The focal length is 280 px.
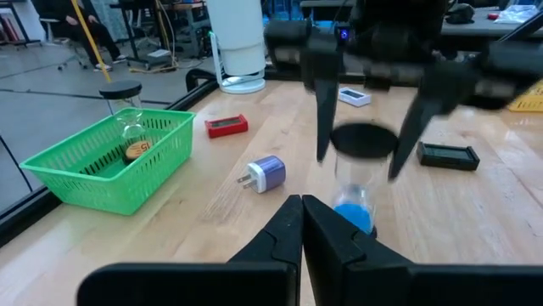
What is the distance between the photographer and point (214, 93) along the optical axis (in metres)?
0.594

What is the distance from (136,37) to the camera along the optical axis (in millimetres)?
3860

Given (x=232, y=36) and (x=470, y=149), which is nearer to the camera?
(x=470, y=149)

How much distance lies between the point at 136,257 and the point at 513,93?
0.307 m

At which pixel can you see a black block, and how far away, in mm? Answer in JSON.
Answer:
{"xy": [448, 156], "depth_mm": 329}

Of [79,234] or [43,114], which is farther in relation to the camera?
[43,114]

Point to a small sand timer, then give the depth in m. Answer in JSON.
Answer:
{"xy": [356, 173], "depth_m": 0.186}

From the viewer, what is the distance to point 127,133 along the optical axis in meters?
0.343

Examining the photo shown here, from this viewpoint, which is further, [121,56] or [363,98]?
[121,56]

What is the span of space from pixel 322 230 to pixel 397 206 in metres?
0.236

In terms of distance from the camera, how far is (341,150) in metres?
0.182

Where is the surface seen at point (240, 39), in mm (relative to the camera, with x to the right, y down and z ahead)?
(-64, -225, 533)

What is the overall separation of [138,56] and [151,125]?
4002 mm

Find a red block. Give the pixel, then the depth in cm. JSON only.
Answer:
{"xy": [226, 126], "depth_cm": 41.9}

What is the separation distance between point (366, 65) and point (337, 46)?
2.8 cm

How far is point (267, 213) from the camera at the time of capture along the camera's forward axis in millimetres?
277

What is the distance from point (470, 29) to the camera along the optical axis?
0.810m

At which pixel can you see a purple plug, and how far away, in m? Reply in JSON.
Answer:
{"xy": [266, 172], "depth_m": 0.291}

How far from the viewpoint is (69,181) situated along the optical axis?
254mm

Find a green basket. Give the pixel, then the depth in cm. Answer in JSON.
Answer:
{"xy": [101, 184], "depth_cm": 24.2}

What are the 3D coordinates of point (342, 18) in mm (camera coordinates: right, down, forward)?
(237, -472, 941)

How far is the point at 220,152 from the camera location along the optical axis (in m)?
0.380
